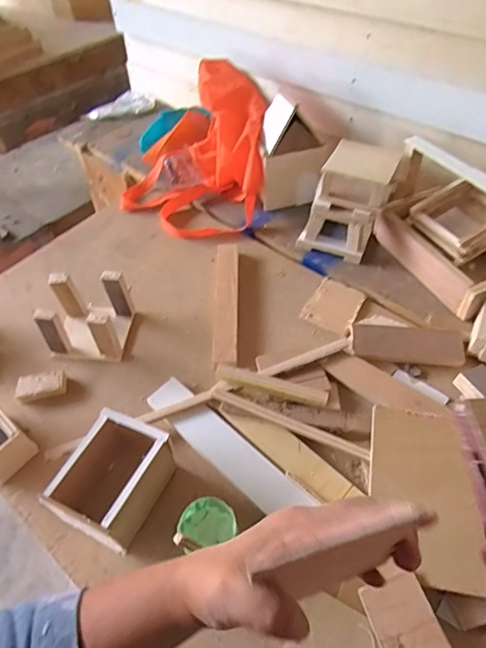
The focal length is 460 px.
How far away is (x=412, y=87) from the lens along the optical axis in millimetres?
753

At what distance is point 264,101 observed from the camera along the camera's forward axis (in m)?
0.82

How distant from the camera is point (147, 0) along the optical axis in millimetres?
1038

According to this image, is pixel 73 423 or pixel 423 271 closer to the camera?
pixel 73 423

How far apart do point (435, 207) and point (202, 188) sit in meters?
0.42

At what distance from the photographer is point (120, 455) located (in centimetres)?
55.6

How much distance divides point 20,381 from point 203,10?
2.688 ft

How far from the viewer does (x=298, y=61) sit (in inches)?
33.52

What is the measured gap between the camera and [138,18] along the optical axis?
1086mm

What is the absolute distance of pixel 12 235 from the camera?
1.62 metres

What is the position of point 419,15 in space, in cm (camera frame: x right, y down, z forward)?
(26.2, -45.8, 68.0)

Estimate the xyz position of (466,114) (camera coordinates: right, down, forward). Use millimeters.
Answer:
(355, -334, 730)

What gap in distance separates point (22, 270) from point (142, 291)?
219mm

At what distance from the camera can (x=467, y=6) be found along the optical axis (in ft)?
2.10

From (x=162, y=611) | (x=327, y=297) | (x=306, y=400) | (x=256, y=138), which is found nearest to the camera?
(x=162, y=611)

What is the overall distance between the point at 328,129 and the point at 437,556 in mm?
694

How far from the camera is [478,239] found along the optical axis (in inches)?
25.87

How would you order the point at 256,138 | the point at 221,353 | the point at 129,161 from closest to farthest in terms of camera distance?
the point at 221,353 < the point at 256,138 < the point at 129,161

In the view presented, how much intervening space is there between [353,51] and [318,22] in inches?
3.28

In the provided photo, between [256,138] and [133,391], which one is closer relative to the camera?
[133,391]

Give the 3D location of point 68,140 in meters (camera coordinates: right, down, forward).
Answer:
(-0.404, -0.425, 1.065)

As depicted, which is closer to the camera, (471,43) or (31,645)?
(31,645)

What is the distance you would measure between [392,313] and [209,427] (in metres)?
0.32
